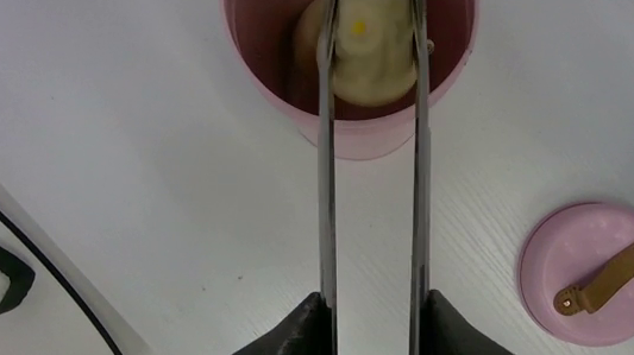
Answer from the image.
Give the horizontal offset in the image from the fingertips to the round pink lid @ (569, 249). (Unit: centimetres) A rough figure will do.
Maybe 14 centimetres right.
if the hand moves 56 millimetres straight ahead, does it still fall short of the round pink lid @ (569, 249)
Yep
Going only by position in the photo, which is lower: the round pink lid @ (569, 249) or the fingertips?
The fingertips are lower in the photo.
